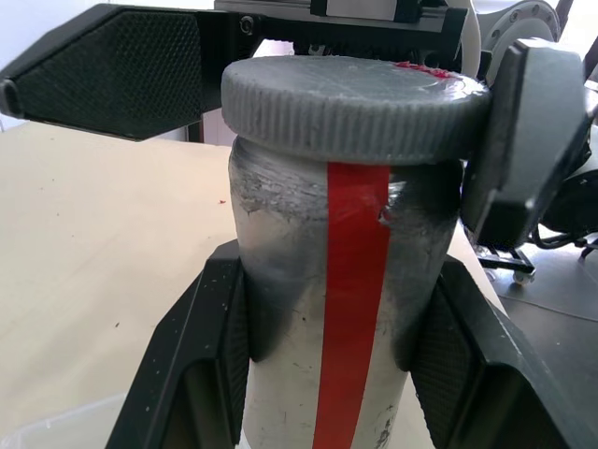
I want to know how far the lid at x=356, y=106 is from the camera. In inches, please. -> Around 2.1 inches.
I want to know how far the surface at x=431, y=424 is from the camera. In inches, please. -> Around 2.8 inches.
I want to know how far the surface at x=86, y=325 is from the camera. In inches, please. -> Around 11.0 inches.
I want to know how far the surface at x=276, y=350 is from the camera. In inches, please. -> Around 3.0 inches.
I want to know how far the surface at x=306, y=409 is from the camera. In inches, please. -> Around 3.1 inches.
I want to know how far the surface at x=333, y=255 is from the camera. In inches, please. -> Around 2.4 inches.
